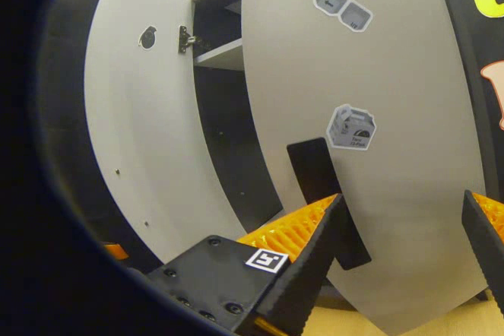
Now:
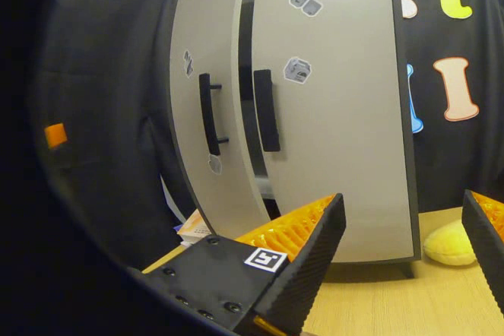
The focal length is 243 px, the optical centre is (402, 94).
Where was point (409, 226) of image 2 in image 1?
hidden
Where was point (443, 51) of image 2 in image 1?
[488, 55]
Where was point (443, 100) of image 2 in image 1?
[496, 109]
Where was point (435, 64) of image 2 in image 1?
[483, 71]
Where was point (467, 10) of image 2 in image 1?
out of view
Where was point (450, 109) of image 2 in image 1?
out of view
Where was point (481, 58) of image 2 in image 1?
out of view
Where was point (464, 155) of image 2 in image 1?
out of view
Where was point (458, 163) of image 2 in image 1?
out of view
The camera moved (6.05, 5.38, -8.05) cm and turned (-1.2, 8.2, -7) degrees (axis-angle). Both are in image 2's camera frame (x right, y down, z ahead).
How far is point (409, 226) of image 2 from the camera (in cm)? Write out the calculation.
Same point in image 1: hidden, so can't triangulate
Depth ≈ 40.5 cm
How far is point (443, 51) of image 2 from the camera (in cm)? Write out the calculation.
Same point in image 1: (488, 55)
Lens distortion: too large to triangulate
Depth ≈ 107.1 cm
